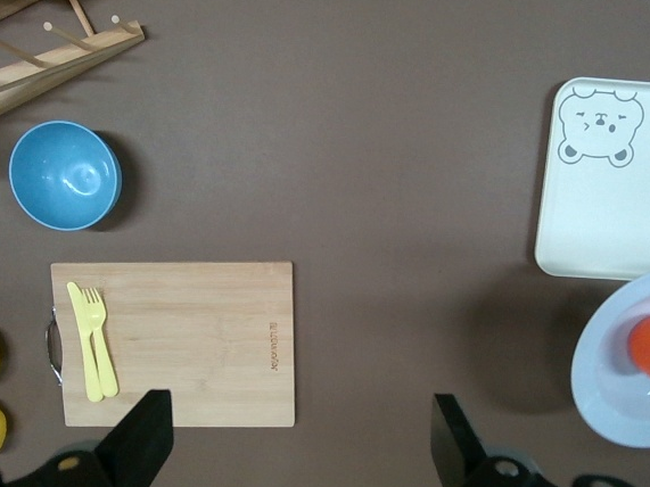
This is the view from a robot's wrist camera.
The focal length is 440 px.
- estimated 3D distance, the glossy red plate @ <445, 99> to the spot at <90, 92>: no glossy red plate in this image
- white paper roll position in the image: not visible
